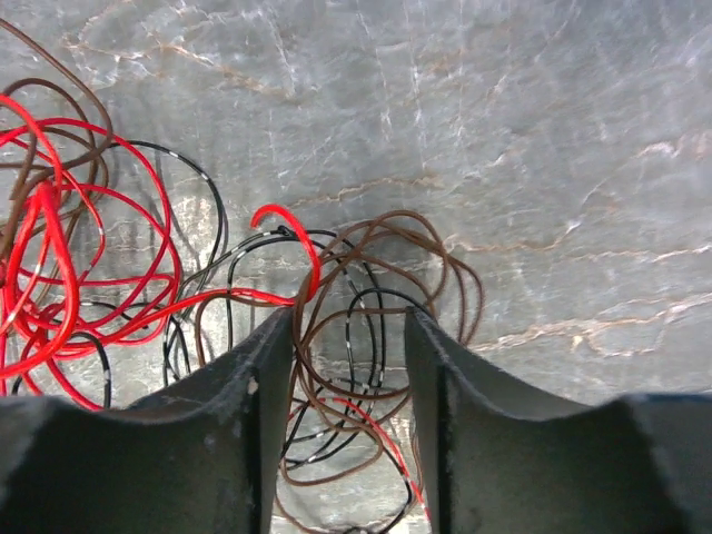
For this image, determine the depth of the spot at <254, 219>. -> 16.4 centimeters.
For this image, determine the depth of the spot at <185, 80>. -> 15.8 centimeters.
For this image, determine the depth of the spot at <572, 240>. -> 16.6 centimeters.
For this image, determine the depth of the spot at <246, 376>. -> 9.1 centimeters.
For this image, determine the depth of the spot at <660, 228>. -> 16.6 centimeters.
For this image, determine the depth of the spot at <692, 134>. -> 16.1 centimeters.
how far away is the spot at <685, 58> from the camera in this shot -> 15.8 centimeters from the camera.
